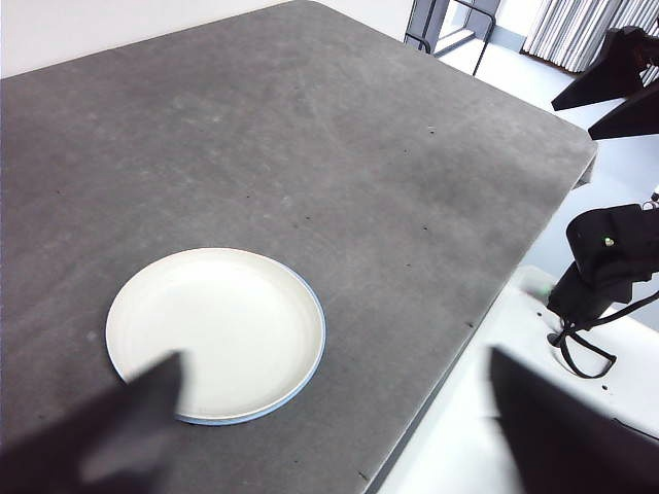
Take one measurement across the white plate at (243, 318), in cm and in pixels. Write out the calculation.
True size ~ 20.6 cm
Opposite edges: (136, 275), (300, 389)
Size in the image = sqrt((300 - 136)**2 + (389 - 275)**2) = 200 px
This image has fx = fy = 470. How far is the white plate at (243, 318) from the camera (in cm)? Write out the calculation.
Depth = focal length * true size / size in the image = 470 * 20.6 / 200 = 48.4 cm
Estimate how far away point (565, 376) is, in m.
0.512
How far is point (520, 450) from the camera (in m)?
0.100
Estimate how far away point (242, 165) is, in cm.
67.6
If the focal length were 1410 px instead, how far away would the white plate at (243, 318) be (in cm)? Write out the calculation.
Depth = focal length * true size / size in the image = 1410 * 20.6 / 200 = 145.2 cm
